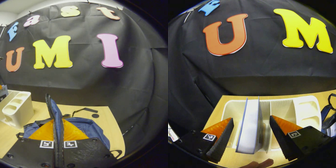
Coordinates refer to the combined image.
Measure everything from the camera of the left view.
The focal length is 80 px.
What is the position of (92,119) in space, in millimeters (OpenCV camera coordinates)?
(71, 262, 503)

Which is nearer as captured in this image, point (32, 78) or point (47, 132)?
point (47, 132)

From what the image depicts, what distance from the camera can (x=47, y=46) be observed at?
0.559 m

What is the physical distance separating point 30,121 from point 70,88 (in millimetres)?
394

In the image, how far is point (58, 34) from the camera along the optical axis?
538mm

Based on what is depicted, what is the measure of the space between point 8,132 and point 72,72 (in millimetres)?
630

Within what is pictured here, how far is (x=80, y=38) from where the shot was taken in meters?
0.539

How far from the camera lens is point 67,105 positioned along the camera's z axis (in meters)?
0.664

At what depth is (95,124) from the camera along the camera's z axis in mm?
388

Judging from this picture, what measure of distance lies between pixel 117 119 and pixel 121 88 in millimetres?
320

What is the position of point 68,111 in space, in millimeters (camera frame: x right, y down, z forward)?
(-108, 237, 571)

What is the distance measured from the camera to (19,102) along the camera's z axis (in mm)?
359

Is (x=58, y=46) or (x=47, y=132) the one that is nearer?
(x=47, y=132)

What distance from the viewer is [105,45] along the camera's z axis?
515 millimetres

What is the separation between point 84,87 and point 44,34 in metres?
0.636

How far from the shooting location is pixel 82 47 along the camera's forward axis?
0.549 m

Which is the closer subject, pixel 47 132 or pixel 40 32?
pixel 47 132

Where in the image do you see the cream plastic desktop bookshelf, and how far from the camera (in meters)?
(16, 110), 0.260 meters
